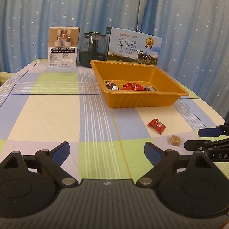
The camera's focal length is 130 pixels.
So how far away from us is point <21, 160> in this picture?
6.9 cm.
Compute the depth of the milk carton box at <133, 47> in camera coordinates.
57.2 cm.
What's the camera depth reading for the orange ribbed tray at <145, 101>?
34.3 cm.
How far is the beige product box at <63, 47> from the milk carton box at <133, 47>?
32.9 cm.
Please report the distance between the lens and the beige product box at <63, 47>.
48.9 cm.
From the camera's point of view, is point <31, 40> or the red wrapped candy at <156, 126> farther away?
Point <31, 40>.
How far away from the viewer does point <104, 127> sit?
27.5 cm.
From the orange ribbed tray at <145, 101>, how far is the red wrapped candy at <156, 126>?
8.2 cm.
